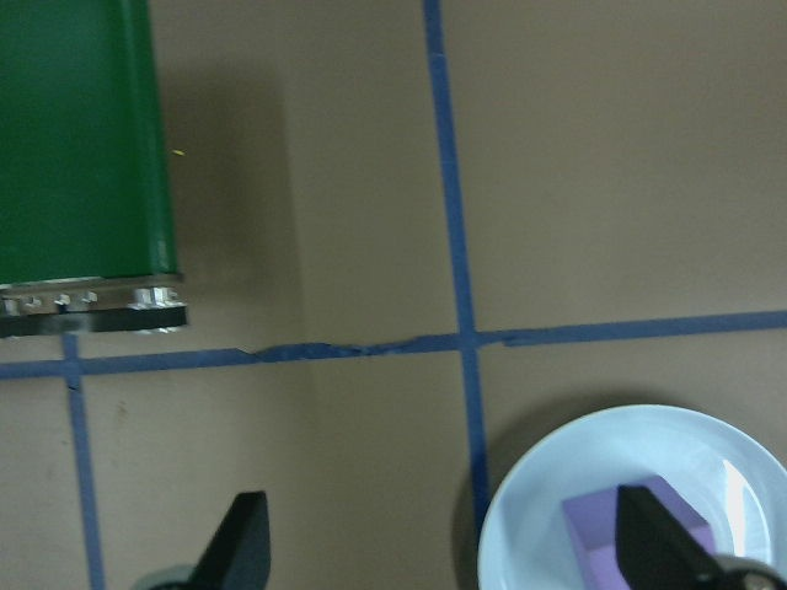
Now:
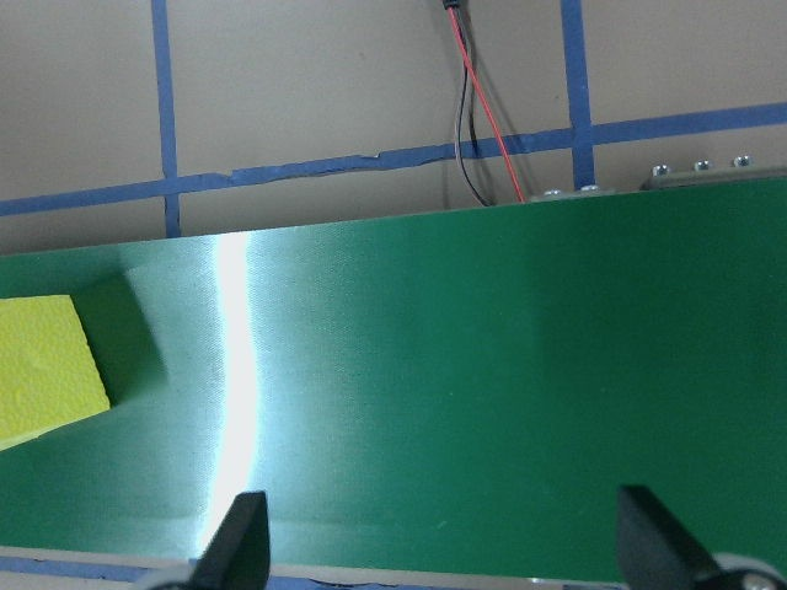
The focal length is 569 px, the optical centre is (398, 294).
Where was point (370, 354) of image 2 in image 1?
out of view
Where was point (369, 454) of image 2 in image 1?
out of view
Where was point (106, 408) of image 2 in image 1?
out of view
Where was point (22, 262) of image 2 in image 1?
out of view
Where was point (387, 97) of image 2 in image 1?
out of view
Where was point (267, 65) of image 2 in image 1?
out of view
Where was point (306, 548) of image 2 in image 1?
out of view
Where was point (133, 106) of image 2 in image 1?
out of view
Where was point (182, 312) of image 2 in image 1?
out of view
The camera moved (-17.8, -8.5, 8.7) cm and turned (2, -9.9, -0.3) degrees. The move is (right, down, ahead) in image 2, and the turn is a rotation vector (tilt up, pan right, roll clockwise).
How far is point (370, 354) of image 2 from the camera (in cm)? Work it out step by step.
In image 1: out of view, so can't triangulate
Depth ~ 24.0 cm
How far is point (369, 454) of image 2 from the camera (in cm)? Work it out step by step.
In image 1: out of view, so can't triangulate
Depth ~ 24.0 cm
